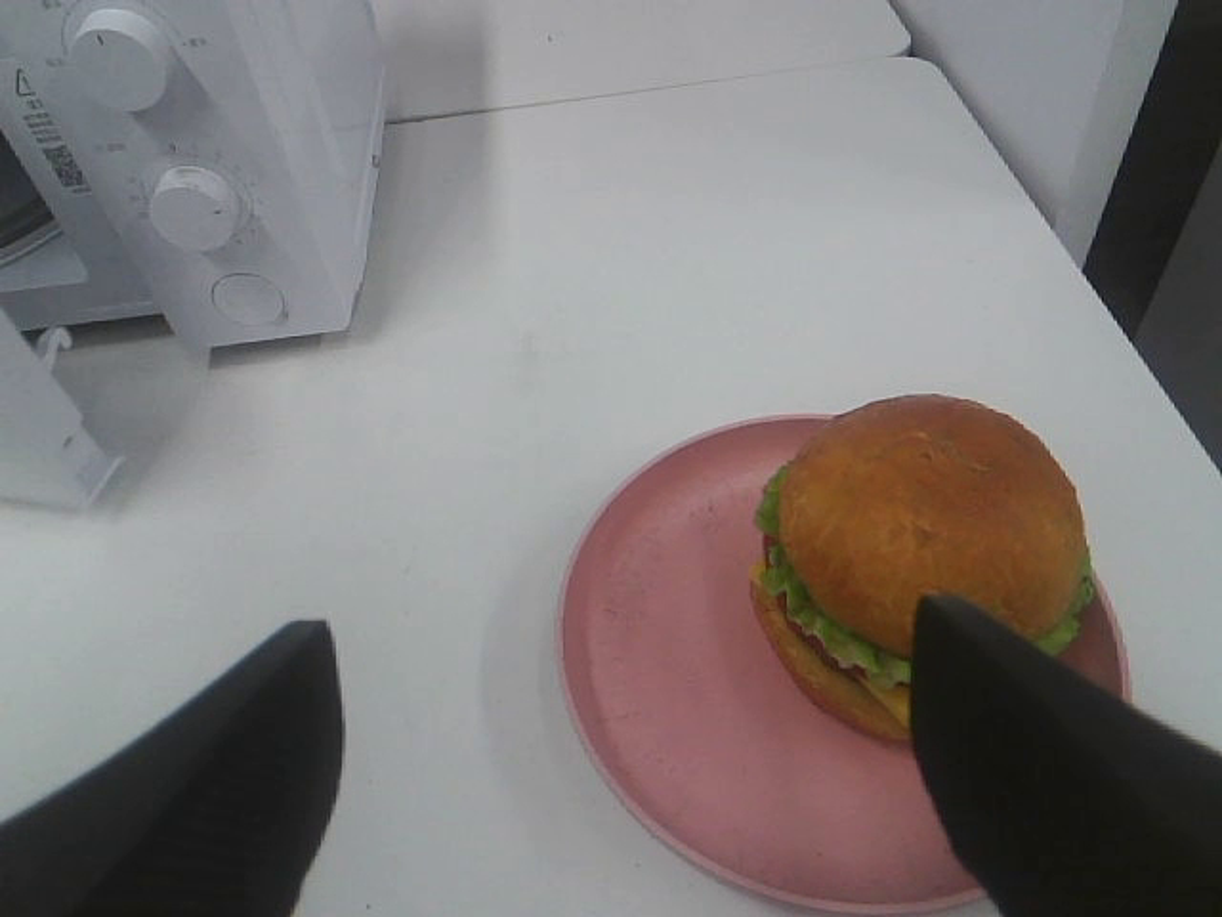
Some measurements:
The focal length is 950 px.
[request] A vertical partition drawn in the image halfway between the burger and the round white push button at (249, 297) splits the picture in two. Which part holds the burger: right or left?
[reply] Right.
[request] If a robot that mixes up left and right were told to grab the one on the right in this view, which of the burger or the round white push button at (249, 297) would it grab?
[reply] The round white push button.
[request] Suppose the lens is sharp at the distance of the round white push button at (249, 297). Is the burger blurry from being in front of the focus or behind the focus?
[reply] In front of the focus.
